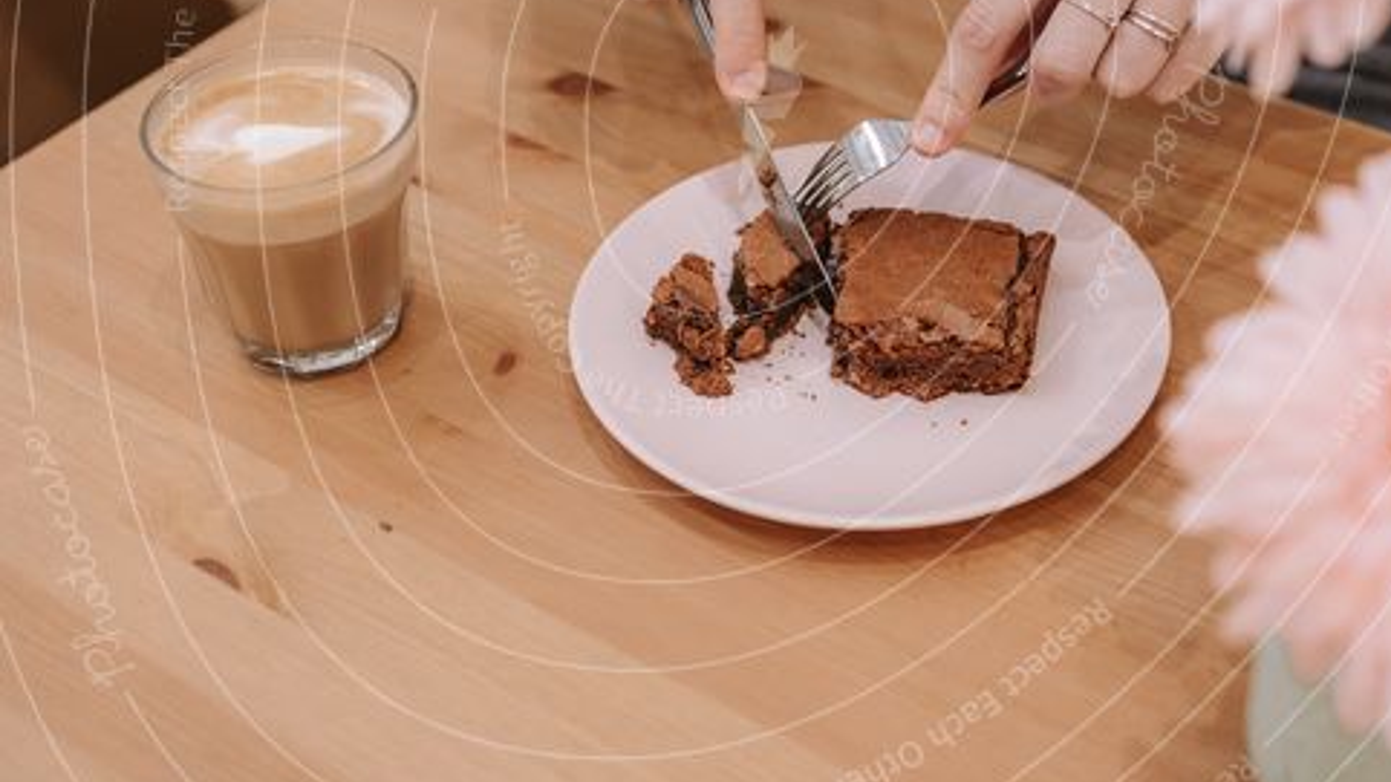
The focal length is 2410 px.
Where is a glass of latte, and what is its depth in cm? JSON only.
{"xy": [292, 194], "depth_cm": 74.9}
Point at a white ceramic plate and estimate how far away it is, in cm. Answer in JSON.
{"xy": [838, 425], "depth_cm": 75.4}
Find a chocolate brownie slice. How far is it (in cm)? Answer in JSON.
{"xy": [936, 304], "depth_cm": 74.9}
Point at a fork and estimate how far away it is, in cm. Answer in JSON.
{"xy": [875, 151], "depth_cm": 80.1}
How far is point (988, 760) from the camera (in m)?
0.661
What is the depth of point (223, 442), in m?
0.761
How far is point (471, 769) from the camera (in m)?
0.665
